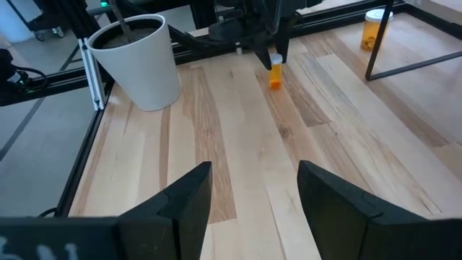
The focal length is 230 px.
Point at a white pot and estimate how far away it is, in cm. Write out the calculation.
Pixel: (137, 61)
Edge pixels: (108, 71), (173, 57)
Apparent span = sqrt((173 - 108)^2 + (71 - 57)^2) = 66 px
True span ≈ 11.4 cm
Depth = focal length * true span / apparent span = 230 * 11.4 / 66 = 39.7 cm
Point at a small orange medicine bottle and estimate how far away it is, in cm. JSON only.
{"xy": [275, 76], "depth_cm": 42.8}
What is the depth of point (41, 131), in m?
1.95
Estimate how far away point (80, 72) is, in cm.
58.9
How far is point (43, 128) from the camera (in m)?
1.97
